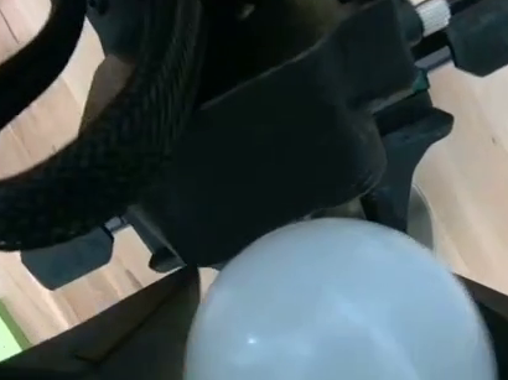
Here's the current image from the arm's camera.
(1) I want to know the distance between the gripper fingertips and the close lightbulb. In metres, please.
Solution: 0.038 m
